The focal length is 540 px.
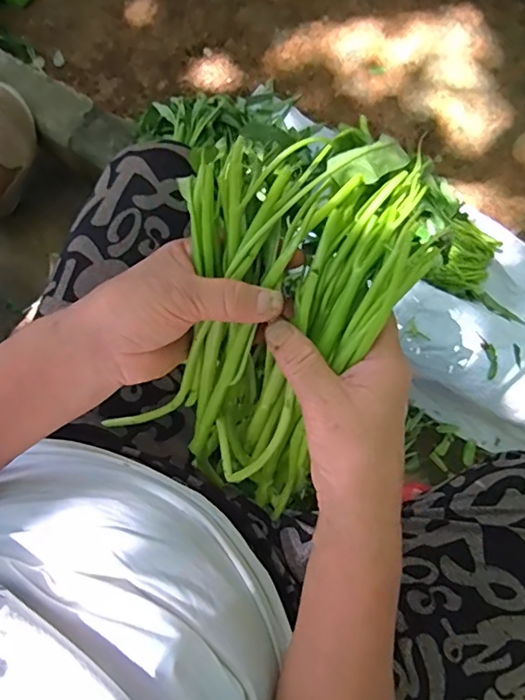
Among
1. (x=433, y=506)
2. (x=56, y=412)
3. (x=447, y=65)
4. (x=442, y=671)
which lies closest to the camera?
(x=56, y=412)

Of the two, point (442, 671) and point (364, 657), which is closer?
point (364, 657)

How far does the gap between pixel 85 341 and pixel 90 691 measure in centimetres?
17.2

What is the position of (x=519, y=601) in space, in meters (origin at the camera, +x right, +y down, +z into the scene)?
(0.187, 0.184, 0.395)

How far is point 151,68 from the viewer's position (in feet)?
3.261

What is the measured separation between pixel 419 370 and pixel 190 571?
51.2cm

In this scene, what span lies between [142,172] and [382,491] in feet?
1.246

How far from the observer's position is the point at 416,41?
973 millimetres

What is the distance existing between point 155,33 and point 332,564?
1.024 meters

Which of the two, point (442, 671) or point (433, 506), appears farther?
point (433, 506)

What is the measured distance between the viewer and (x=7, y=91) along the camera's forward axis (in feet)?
2.736

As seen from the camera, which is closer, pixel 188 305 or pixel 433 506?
pixel 188 305

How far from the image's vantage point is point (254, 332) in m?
0.340

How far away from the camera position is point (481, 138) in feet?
3.090

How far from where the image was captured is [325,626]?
29.4 cm

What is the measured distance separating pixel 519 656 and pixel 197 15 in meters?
1.084

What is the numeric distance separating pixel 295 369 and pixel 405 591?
0.229 meters

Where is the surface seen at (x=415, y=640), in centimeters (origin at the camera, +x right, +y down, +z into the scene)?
(11.1, 21.2, 39.4)

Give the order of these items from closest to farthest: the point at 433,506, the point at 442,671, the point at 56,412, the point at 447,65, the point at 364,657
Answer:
the point at 364,657, the point at 56,412, the point at 442,671, the point at 433,506, the point at 447,65

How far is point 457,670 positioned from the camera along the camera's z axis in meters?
0.387

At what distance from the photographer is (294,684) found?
0.307 m

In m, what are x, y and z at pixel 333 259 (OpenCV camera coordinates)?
(0.042, -0.054, 0.320)

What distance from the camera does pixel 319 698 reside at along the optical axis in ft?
0.956
